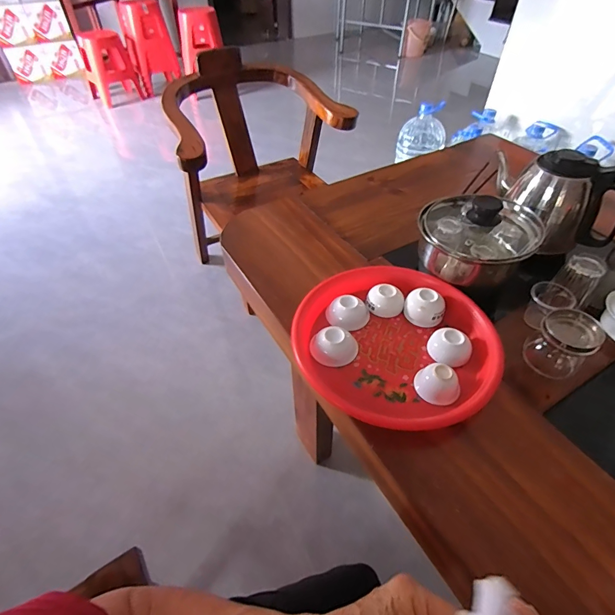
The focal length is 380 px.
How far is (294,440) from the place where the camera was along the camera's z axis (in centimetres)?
114.2

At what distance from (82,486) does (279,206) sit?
0.978 metres

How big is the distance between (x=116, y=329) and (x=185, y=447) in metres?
0.608

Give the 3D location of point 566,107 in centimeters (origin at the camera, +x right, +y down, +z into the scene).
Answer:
(116.3, -89.5, 172.0)

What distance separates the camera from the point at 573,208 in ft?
1.889

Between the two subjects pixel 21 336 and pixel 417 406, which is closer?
pixel 417 406

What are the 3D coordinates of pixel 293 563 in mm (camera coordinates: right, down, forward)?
(-35, 639, 935)

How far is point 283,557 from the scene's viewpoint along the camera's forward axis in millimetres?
936

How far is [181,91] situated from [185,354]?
0.902 m

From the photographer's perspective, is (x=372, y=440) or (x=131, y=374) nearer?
(x=372, y=440)

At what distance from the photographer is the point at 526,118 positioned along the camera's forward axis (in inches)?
71.86

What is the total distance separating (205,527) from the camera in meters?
0.982

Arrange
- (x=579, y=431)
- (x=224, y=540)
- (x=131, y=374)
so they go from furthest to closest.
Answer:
(x=131, y=374) → (x=224, y=540) → (x=579, y=431)

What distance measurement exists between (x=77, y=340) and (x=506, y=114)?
217.6 cm

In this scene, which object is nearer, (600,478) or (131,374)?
(600,478)

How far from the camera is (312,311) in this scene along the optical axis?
528mm

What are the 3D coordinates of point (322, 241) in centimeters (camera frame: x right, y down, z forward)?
(2.7, -11.7, 67.1)

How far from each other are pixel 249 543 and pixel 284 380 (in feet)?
1.642

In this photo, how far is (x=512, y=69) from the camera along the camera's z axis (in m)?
1.782

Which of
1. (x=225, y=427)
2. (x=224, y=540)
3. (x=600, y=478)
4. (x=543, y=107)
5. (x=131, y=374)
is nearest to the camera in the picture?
(x=600, y=478)

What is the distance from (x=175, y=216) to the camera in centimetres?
204.8

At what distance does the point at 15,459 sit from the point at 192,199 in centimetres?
101.4

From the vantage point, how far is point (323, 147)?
258.6 centimetres
